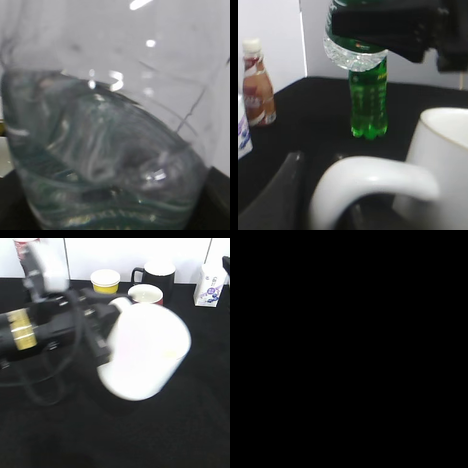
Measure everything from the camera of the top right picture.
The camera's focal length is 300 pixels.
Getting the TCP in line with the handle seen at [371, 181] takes 1.3 centimeters to the right and 2.7 centimeters up.
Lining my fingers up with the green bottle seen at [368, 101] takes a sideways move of 8.7 centimeters to the right.
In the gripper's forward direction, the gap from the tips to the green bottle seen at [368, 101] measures 34.4 centimeters.
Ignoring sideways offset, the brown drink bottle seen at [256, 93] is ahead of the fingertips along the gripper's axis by 41.0 centimeters.
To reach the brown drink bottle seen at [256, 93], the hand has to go left.
